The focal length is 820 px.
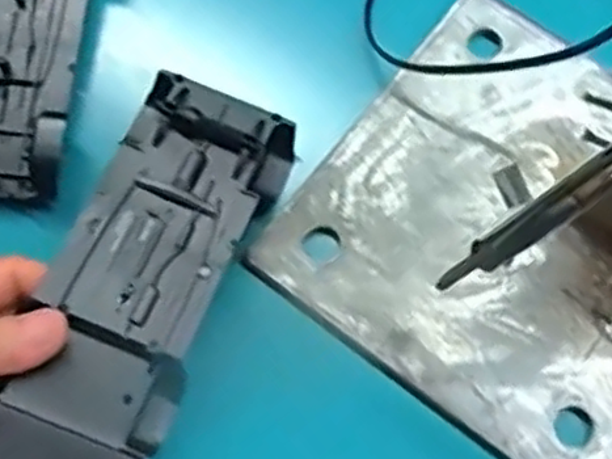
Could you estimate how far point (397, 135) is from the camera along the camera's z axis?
1.356 ft

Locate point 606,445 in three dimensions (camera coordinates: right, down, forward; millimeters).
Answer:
(134, 96, 358)

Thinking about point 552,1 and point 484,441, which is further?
point 552,1

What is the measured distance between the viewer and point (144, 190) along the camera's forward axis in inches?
14.96

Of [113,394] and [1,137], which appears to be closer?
[113,394]

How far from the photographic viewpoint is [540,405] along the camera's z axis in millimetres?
366

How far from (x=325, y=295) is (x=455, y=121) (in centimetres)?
11.3

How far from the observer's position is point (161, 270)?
1.202 ft

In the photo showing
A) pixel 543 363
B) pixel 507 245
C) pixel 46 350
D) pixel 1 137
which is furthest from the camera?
pixel 1 137

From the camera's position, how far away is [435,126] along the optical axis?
0.413 m

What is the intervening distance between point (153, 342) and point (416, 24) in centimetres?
21.7

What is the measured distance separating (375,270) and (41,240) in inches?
6.56

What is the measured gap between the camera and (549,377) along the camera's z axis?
36.9 centimetres

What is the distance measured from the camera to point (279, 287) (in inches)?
15.40

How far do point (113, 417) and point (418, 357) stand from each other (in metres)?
0.136

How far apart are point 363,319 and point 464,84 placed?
0.136 meters

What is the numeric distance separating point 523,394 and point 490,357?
0.86 inches

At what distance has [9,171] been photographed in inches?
16.01

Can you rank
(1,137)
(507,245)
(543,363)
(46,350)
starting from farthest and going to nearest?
(1,137)
(543,363)
(46,350)
(507,245)

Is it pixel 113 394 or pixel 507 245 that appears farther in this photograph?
pixel 113 394

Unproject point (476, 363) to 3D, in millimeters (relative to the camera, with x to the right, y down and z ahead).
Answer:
(79, 62, 374)

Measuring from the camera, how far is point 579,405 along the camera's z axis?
36.4 centimetres

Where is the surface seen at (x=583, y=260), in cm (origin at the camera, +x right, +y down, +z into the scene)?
(13.5, 1.5, 38.9)
